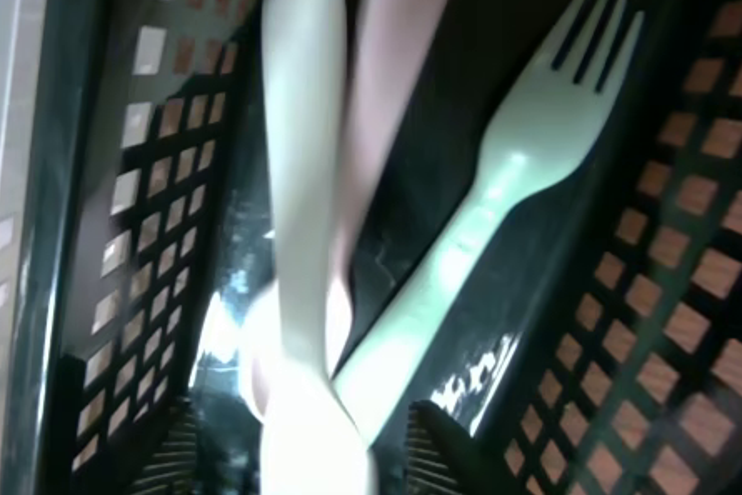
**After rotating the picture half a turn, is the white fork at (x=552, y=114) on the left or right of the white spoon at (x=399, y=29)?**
Left

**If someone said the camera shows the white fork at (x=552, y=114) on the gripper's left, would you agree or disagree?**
Disagree

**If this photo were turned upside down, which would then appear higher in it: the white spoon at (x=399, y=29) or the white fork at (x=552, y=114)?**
The white fork

